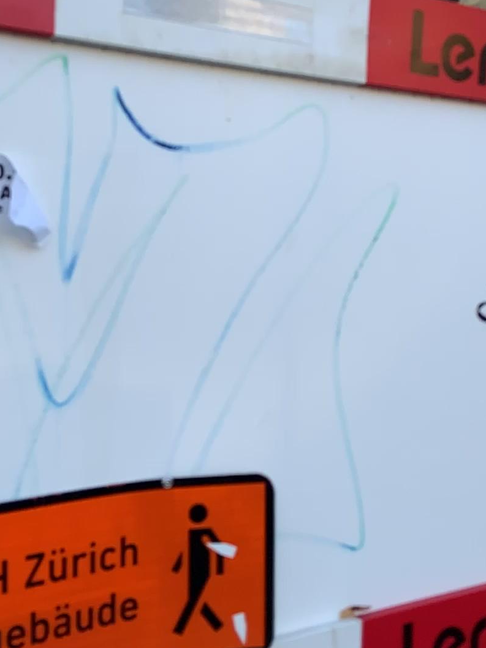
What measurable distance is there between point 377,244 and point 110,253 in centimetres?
46

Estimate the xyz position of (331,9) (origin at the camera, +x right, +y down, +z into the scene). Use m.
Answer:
(0.13, -0.46, 1.39)

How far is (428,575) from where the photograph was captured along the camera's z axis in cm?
161

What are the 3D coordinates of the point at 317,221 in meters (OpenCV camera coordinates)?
(0.11, -0.15, 1.43)

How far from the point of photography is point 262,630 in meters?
1.40

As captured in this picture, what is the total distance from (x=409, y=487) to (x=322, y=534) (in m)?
0.19

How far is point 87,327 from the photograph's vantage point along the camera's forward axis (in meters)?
1.24

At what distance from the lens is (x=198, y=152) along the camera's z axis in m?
1.30

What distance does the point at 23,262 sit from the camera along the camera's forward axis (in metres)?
1.19

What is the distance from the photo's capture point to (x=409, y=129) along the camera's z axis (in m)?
1.52

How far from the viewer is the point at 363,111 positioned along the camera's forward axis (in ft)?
4.79

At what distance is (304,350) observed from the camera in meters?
1.43

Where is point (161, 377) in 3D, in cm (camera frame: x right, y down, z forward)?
(-11, 7, 130)

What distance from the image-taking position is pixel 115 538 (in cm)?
126

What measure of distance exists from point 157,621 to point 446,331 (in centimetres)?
66
